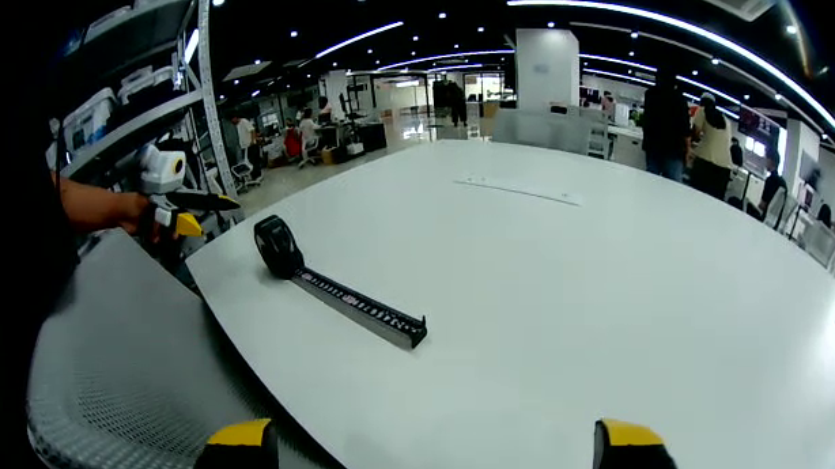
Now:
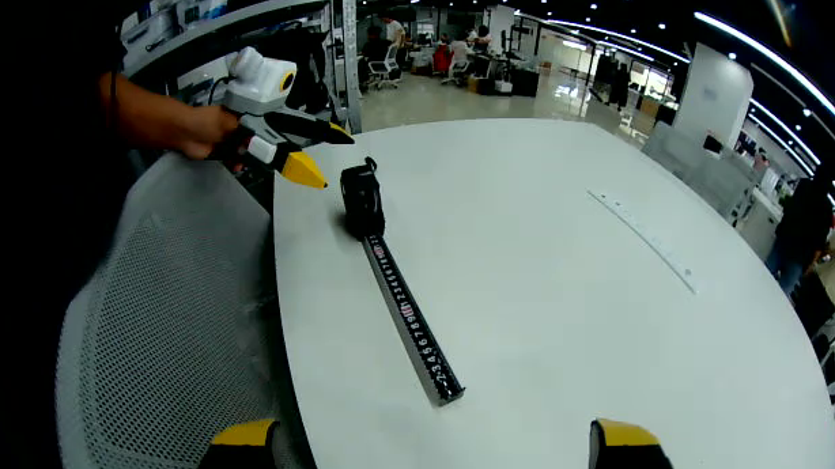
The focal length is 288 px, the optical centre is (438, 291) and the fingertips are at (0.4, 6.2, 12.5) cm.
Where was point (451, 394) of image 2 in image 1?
[416, 330]
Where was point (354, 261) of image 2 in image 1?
[288, 294]
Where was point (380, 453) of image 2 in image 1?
[379, 406]
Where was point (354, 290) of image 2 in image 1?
[296, 311]
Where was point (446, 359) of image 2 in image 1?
[399, 311]
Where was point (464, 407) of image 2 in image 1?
[433, 339]
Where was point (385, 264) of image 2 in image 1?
[316, 281]
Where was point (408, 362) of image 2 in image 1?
[367, 332]
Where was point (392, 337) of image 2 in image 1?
[344, 324]
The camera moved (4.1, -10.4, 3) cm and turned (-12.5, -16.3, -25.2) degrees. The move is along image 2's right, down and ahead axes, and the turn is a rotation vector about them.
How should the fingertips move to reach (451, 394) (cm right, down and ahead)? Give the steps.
Match in image 1: (416, 330)
Lens distortion: small
Corrected for the turn = (416, 330) rotated by (12.5, 16.3, 25.2) degrees = (495, 273)
Parallax in y = 273 - 394 = -121 px
Pixels from centre = 273 - 291 = -18 px
Depth = (focal length × move down - pixels from centre × move ahead) / parallax = (288 × (-10.4) - (-18) × 3) / (-121) = (-2995.2 - (-54)) / (-121) = -2941.2 / (-121) = 24.3 cm
Right of the camera ≈ 1.2 cm
Down from the camera ≈ 9.2 cm
Offset = (right, down, depth) - fingertips = (1.2, 9.2, 24.3) - (0.4, 6.2, 12.5) = (0.8, 3.0, 11.8) cm
Would the fingertips close on that exact spot? no
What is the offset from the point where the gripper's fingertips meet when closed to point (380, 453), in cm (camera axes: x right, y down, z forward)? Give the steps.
Match in image 1: (379, 406)
Lens distortion: too large to triangulate
Estimated depth ≈ 21.3 cm
Right of the camera ≈ -4.9 cm
Down from the camera ≈ 13.7 cm
Offset = (right, down, depth) - fingertips = (-4.9, 13.7, 21.3) - (0.4, 6.2, 12.5) = (-5.3, 7.5, 8.8) cm
Would the fingertips close on that exact spot? no
